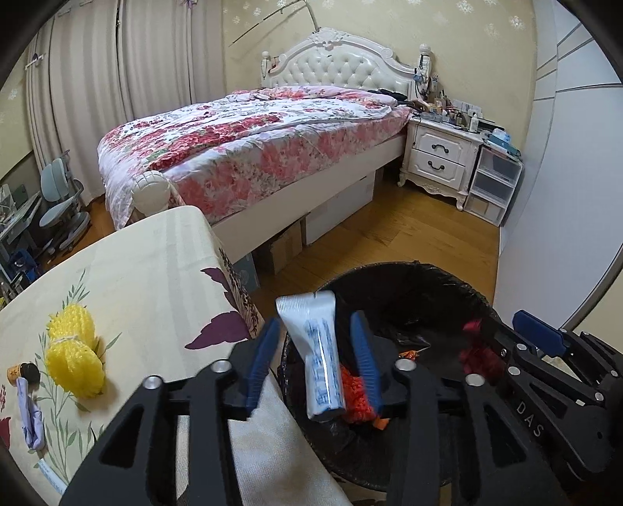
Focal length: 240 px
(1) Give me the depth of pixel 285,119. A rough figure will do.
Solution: 75 centimetres
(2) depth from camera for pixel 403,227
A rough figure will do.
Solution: 131 centimetres
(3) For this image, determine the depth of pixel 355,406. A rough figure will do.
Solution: 21 centimetres
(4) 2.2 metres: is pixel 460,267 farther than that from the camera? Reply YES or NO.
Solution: NO
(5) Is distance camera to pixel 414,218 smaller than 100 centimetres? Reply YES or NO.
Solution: NO
